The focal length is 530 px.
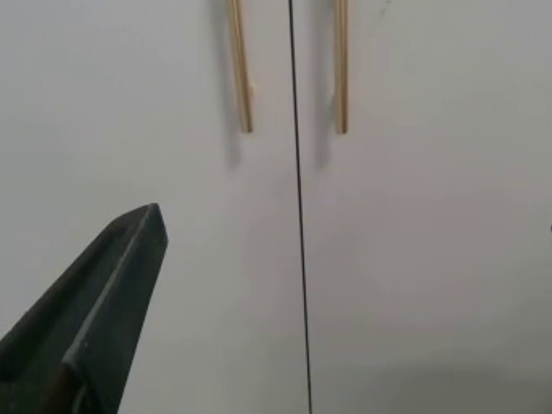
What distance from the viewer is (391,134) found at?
448mm

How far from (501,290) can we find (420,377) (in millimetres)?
154

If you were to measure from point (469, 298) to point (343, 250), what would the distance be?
0.151 meters

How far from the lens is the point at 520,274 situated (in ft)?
1.706

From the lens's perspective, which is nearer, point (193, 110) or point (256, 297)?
point (193, 110)

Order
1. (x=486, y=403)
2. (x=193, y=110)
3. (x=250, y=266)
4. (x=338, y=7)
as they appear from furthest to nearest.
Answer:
(x=486, y=403) → (x=250, y=266) → (x=193, y=110) → (x=338, y=7)

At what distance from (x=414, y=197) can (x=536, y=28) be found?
16.9 centimetres

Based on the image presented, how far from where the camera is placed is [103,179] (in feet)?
1.597

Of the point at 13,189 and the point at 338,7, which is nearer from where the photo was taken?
the point at 338,7

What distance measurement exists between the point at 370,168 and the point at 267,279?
0.159 meters

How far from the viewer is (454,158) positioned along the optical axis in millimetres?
456

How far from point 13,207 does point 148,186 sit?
13.1 centimetres

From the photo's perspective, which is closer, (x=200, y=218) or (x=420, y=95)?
(x=420, y=95)

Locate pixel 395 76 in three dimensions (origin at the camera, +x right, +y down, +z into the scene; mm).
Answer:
(95, -104, 422)

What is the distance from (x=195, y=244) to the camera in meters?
0.518

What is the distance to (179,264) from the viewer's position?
20.99 inches

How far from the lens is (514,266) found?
51.4cm

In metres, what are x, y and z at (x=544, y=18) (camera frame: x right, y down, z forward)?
(0.204, -0.143, 0.391)

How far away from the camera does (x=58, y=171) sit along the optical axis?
0.485 m

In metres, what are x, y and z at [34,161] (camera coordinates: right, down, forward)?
(-0.209, -0.038, 0.481)

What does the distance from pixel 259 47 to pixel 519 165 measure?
247 millimetres

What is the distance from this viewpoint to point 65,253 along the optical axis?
53.4cm

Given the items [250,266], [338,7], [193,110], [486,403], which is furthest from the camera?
[486,403]
